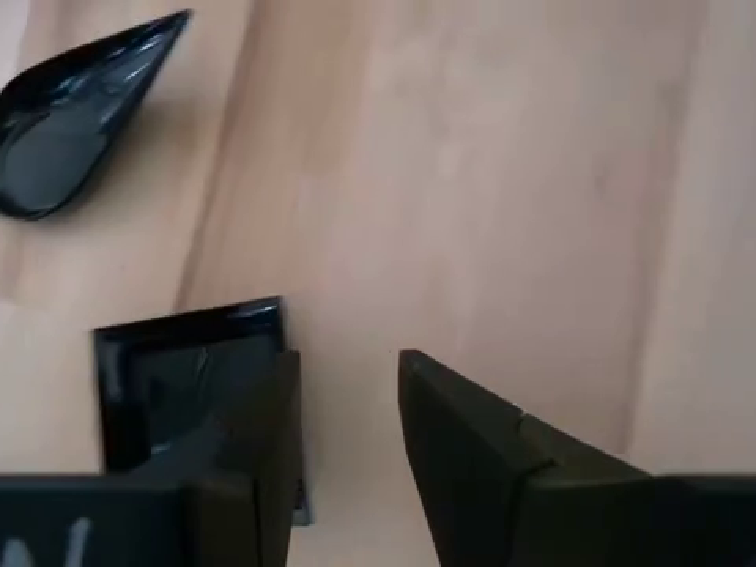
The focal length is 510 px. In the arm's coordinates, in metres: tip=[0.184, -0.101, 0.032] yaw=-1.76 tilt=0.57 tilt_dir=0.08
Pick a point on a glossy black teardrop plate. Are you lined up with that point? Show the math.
Glossy black teardrop plate: pixel (66, 104)
Spot straight below the gripper: (366, 382)
Offset right in the image ~ -0.101 m
Offset up in the image ~ 0.096 m
Image right, in the arm's axes = (cos(yaw), sin(yaw)) = (cos(-1.76), sin(-1.76)) = (-0.188, -0.982)
Image up, in the arm's axes = (-sin(yaw), cos(yaw)) = (0.982, -0.188)
Move = offset right * image right + offset up * image up = -0.101 * (-0.188, -0.982) + 0.096 * (0.982, -0.188) = (0.113, 0.081) m
New position = tip + move = (0.184, -0.101) + (0.113, 0.081) = (0.297, -0.020) m
Length of the move = sqrt(0.113**2 + 0.081**2) = 0.139 m
Lined up (within 0.02 m)? 0.139 >= 0.02, so no
